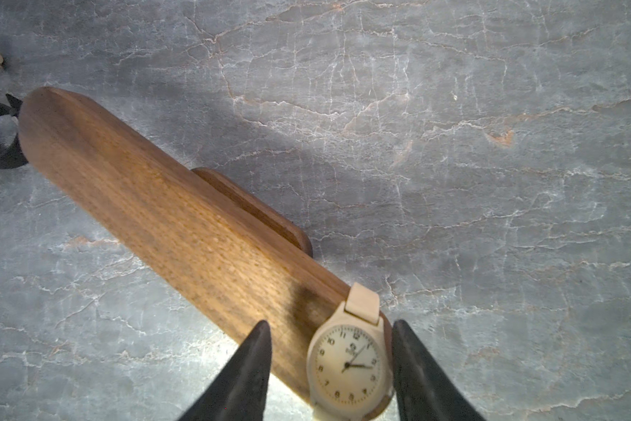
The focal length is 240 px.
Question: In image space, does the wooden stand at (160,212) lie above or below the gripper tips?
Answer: Above.

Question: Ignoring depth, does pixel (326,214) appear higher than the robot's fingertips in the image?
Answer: Yes.

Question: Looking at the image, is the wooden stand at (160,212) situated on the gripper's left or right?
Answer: Left.

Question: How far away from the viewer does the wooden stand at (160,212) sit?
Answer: About 0.121m.

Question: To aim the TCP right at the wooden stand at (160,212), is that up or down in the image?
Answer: Up.

